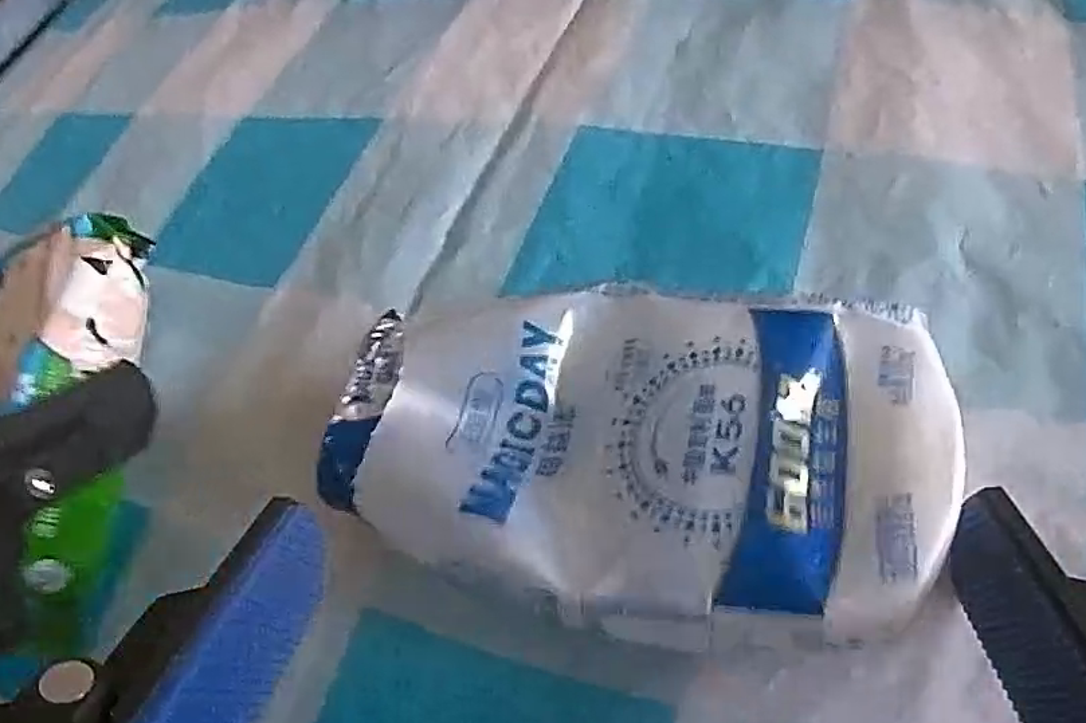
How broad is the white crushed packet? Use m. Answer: ~0.049 m
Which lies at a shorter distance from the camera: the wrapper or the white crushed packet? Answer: The white crushed packet
